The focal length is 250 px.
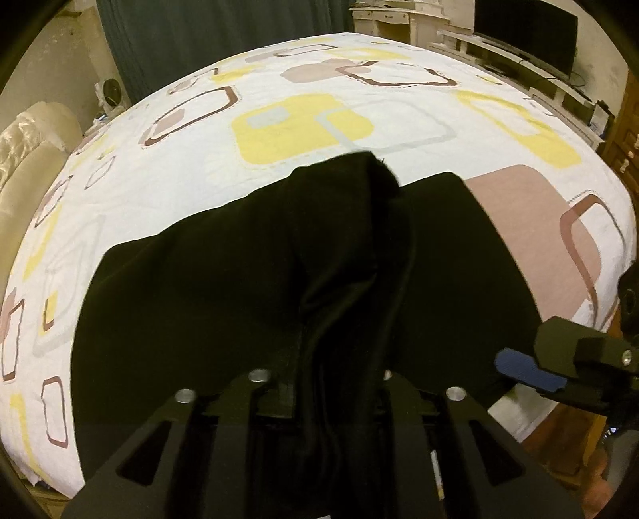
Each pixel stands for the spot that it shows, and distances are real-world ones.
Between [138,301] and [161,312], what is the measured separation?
0.021 metres

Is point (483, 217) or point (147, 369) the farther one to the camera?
point (483, 217)

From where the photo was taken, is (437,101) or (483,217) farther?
(437,101)

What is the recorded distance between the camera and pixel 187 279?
4.79 inches

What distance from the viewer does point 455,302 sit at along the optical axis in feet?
0.411

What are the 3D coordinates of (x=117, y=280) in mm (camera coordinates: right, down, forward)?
(-136, 9, 120)

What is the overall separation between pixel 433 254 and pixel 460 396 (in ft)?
0.294

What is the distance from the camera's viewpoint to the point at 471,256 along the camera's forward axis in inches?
5.35

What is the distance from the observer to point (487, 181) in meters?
0.212

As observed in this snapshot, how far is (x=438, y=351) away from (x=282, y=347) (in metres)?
0.082

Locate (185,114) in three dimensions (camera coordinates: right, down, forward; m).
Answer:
(-0.326, -0.363, 0.434)

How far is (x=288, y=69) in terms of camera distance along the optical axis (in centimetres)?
49.8

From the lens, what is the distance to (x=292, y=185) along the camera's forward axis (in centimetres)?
13.1

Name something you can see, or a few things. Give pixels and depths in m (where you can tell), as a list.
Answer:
- dark curtain (199, 40)
- patterned bed sheet (279, 119): 0.321 m
- cloth (359, 239): 0.119 m
- cream tufted headboard (24, 159)
- low white shelf (516, 58)

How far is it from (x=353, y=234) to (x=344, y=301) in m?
0.033

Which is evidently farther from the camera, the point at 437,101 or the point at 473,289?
the point at 437,101

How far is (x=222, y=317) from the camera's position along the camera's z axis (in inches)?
4.58

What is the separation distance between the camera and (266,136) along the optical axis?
296 mm
